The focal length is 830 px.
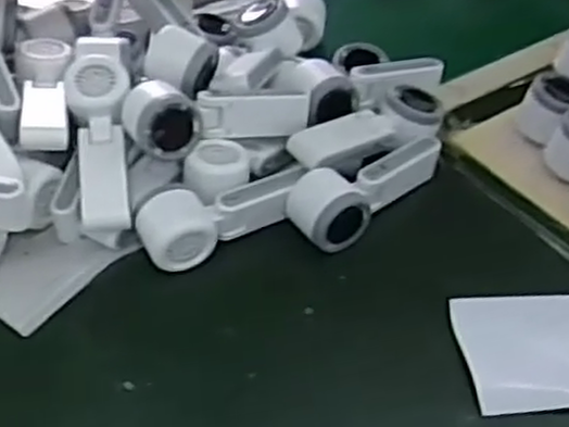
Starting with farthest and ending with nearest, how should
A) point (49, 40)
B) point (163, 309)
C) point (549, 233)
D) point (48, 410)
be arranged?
1. point (49, 40)
2. point (549, 233)
3. point (163, 309)
4. point (48, 410)

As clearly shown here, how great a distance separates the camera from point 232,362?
626mm

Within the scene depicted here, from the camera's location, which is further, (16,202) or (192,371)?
(16,202)

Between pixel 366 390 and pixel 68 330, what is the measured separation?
235mm

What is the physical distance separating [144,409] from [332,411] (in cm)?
13.7

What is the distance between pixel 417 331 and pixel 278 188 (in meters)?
0.164

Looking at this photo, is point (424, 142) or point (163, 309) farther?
point (424, 142)

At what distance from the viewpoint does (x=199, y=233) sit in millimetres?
683

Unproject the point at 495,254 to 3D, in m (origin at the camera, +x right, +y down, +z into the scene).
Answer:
(0.193, 0.038, 0.767)

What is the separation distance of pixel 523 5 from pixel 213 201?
713 mm

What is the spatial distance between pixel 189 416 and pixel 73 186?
23.2 centimetres

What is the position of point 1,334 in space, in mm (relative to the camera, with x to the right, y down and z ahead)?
(-220, 94, 640)

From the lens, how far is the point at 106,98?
731 millimetres

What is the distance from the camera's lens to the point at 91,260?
70.3 cm

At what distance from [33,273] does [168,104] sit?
0.592ft

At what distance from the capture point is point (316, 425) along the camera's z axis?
0.594 meters

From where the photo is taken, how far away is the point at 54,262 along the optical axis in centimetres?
70.0

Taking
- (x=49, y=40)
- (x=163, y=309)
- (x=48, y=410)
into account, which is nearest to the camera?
(x=48, y=410)

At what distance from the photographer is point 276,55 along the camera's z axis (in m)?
0.833

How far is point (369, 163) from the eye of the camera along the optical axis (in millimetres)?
764

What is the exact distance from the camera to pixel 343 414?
23.47 inches

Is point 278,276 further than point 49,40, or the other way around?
point 49,40

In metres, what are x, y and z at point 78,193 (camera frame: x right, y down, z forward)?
(-0.173, -0.016, 0.699)
